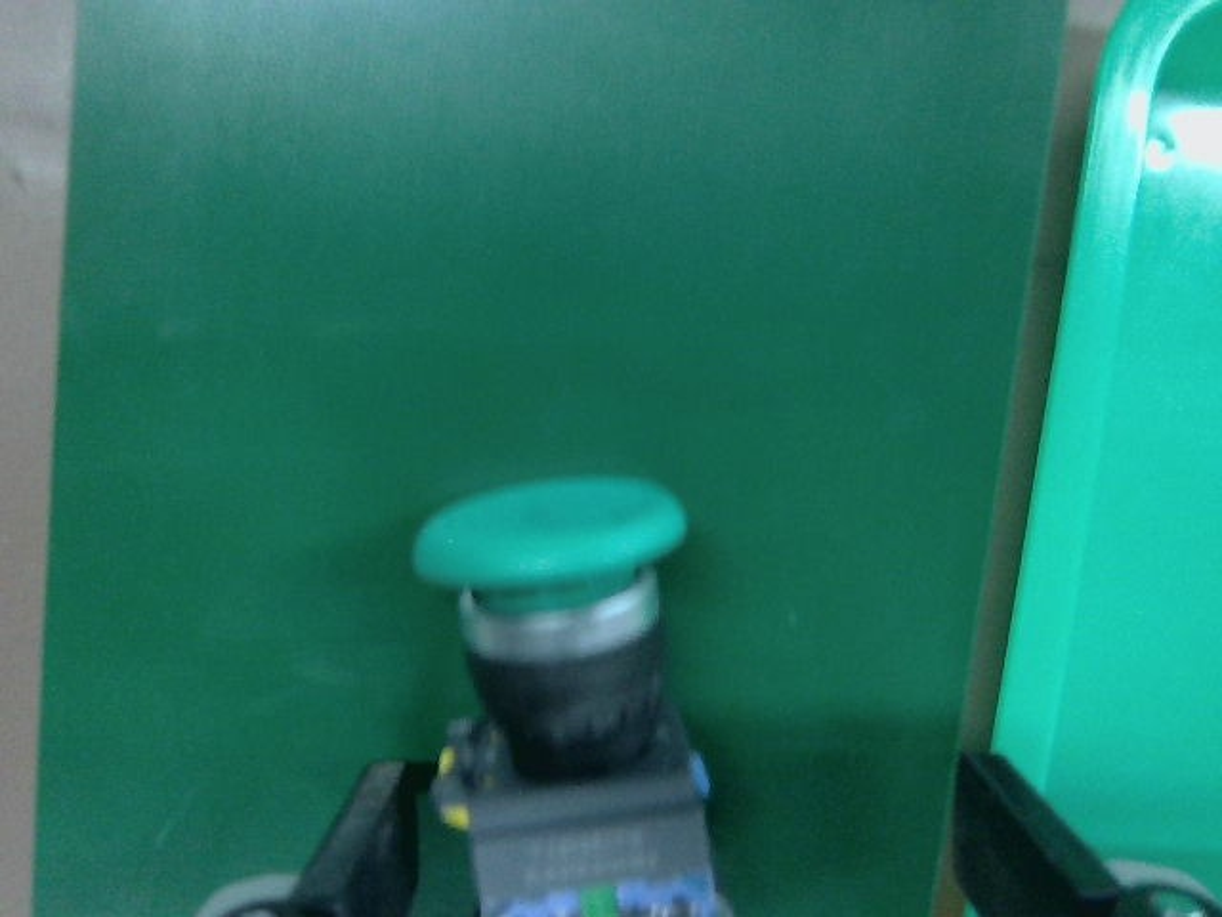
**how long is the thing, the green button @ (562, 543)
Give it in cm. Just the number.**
4.1

